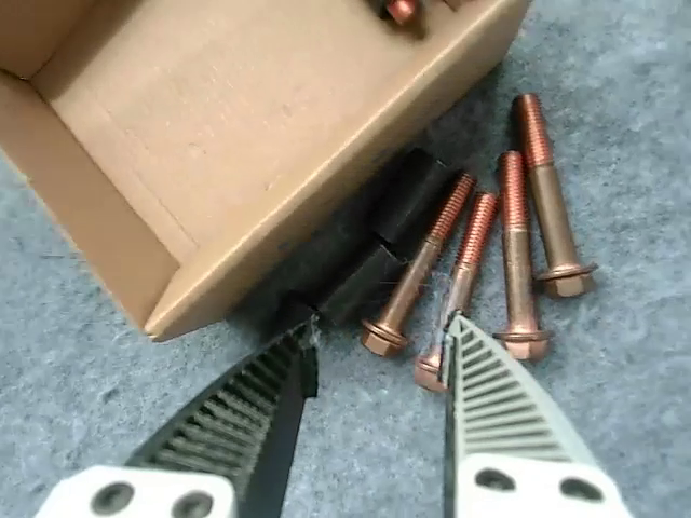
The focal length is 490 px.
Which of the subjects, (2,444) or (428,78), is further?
(2,444)

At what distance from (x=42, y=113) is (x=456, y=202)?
0.593 feet

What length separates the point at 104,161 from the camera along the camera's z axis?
0.698 ft

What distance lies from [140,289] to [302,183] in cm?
7.2

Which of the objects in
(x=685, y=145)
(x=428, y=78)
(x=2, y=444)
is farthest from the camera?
(x=2, y=444)

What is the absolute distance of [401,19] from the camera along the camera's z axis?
7.15 inches

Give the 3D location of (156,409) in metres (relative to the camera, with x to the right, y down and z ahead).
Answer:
(-0.081, 0.064, 0.209)

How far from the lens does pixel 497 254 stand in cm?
18.1

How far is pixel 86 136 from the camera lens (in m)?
0.214

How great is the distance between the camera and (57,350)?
8.66 inches

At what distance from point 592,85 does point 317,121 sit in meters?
0.101

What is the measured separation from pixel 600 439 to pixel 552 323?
0.144 feet

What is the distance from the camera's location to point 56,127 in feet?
0.699

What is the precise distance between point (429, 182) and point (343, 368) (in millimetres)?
79

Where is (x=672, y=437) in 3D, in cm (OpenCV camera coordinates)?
(11.3, 6.1, 16.8)

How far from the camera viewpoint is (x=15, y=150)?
0.175 m

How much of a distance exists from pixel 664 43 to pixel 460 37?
8.7 centimetres

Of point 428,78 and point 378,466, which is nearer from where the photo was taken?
point 428,78

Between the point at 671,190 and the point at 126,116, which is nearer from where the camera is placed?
the point at 671,190

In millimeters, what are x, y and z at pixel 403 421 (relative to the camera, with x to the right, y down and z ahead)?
(22, 62, 187)

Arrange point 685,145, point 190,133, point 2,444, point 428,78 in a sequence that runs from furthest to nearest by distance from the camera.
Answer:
point 2,444
point 190,133
point 685,145
point 428,78

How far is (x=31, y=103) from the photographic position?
8.36 inches

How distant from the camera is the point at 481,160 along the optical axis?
0.598ft
